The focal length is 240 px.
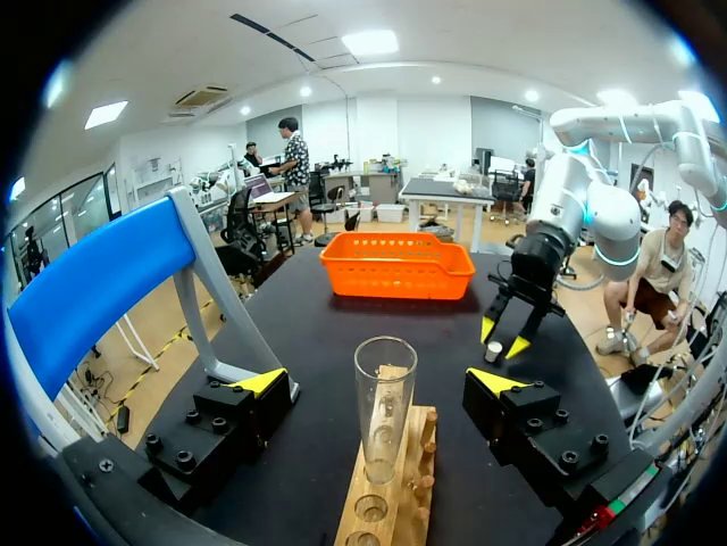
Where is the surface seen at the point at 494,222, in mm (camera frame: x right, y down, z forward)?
(2044, -1055, 3664)

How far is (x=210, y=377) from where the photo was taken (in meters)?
0.294

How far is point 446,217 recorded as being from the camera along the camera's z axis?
3.678 metres

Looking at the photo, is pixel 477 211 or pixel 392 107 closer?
pixel 477 211

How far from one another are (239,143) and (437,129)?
15.435ft

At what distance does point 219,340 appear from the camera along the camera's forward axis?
37.0 cm

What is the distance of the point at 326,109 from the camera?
13.915 ft

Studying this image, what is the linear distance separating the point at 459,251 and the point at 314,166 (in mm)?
5276

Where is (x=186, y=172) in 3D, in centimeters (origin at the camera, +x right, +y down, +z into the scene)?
(-367.7, -219.1, 326.3)

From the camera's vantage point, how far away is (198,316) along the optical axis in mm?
246

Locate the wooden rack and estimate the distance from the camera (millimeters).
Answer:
(416, 451), 202 millimeters

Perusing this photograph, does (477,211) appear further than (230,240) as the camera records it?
Yes

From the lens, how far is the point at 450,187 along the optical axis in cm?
192.8

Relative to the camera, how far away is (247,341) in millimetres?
227

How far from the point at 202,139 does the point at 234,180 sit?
274.8 centimetres

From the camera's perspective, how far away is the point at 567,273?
6.536ft

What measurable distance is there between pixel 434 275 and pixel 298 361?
0.273 m

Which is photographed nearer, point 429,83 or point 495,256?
point 495,256
